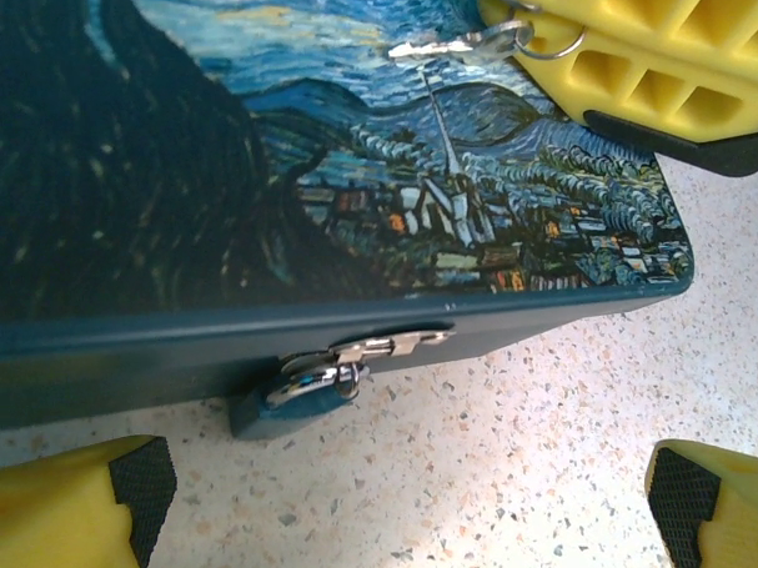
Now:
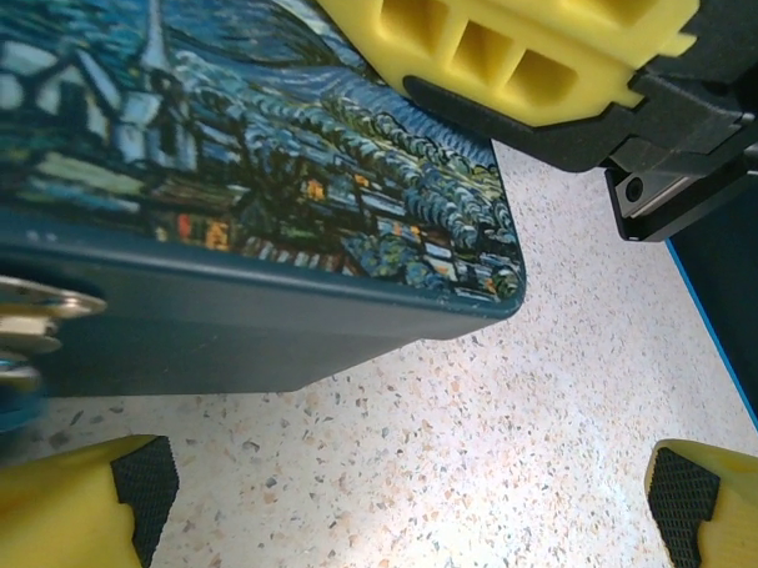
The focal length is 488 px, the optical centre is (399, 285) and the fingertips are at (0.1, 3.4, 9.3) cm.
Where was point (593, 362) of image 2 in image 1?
[745, 343]
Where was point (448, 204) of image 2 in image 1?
[630, 208]
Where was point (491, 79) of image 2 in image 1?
[661, 108]
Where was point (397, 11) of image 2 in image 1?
[582, 65]
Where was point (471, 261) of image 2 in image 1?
[653, 252]
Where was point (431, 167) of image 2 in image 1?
[612, 181]
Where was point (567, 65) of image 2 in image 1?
[734, 95]
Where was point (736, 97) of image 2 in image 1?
out of view
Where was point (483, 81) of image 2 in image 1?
[654, 110]
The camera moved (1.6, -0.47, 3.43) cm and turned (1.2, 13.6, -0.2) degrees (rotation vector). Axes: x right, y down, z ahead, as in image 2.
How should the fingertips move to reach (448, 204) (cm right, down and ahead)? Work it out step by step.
Same point in image 1: (630, 208)
Lens distortion: small
Corrected for the turn = (630, 208) rotated by (-1.2, -13.6, 0.2) degrees = (500, 225)
Disparity in x = 500 - 448 = 52 px
Pixels from centre = 500 - 399 = 101 px
Depth = (focal length × move right - pixels from centre × move ahead) / disparity = (488 × 1.6 - 101 × 3.43) / 52 = (780.8 - 346.43) / 52 = 434.37 / 52 = 8.4 cm
Right of the camera = (x - centre x) × depth / focal length = (448 - 399) × 8.4 / 488 = 0.8 cm
Down from the camera = (y - centre y) × depth / focal length = (204 - 285) × 8.4 / 488 = -1.4 cm
From the fingertips = (right, down, depth) - fingertips = (0.8, -1.4, 8.4) - (0.1, 3.4, 9.3) = (0.7, -4.8, -0.9) cm
Would the fingertips close on that exact spot? no
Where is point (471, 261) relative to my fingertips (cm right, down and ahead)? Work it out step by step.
Same point in image 1: (653, 252)
Lens distortion: small
Corrected for the turn = (653, 252) rotated by (-1.2, -13.6, 0.2) degrees = (520, 265)
Disparity in x = 520 - 471 = 49 px
Pixels from centre = 520 - 399 = 121 px
Depth = (focal length × move right - pixels from centre × move ahead) / disparity = (488 × 1.6 - 121 × 3.43) / 49 = (780.8 - 415.03) / 49 = 365.77 / 49 = 7.5 cm
Right of the camera = (x - centre x) × depth / focal length = (471 - 399) × 7.5 / 488 = 1.1 cm
Down from the camera = (y - centre y) × depth / focal length = (261 - 285) × 7.5 / 488 = -0.4 cm
From the fingertips = (right, down, depth) - fingertips = (1.1, -0.4, 7.5) - (0.1, 3.4, 9.3) = (1.0, -3.8, -1.8) cm
Would the fingertips close on that exact spot? no
